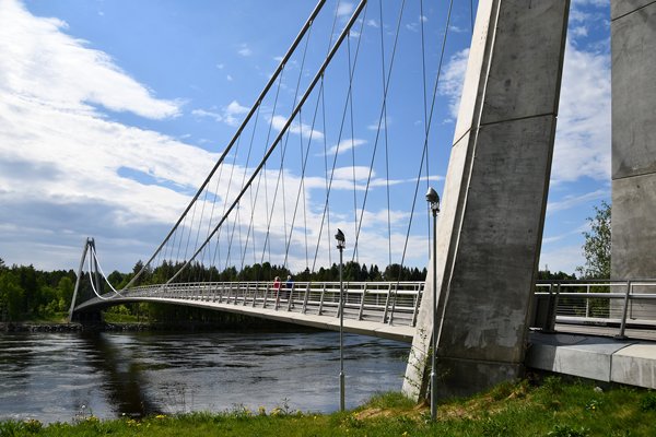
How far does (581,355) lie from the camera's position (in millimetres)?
7832

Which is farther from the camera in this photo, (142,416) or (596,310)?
(142,416)

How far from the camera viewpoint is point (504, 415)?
7648 mm

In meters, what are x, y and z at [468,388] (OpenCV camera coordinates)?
(2.24, 2.71, 9.57)

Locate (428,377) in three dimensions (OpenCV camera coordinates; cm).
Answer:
(162, 257, 973)

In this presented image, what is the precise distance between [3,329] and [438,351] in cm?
7653

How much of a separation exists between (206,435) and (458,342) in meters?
4.66

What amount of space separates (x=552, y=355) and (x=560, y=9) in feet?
18.5

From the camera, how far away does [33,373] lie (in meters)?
28.0

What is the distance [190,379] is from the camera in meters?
25.1

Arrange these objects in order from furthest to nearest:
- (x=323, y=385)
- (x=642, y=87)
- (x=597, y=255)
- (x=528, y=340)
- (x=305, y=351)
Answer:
1. (x=305, y=351)
2. (x=597, y=255)
3. (x=323, y=385)
4. (x=642, y=87)
5. (x=528, y=340)

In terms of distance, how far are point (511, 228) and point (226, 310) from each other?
50.1 ft

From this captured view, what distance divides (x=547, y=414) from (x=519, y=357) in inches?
79.7

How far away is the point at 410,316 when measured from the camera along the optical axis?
13.1 m

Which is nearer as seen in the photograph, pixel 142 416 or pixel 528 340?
pixel 528 340

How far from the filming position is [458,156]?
1059 cm

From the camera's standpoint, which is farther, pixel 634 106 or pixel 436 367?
pixel 634 106

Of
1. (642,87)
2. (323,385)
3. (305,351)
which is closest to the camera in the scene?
(642,87)

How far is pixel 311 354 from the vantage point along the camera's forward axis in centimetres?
3547

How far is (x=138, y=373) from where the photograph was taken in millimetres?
28438

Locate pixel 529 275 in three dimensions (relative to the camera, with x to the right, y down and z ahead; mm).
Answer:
(3179, 904, 9477)

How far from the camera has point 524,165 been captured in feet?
32.1

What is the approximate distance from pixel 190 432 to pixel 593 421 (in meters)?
7.19
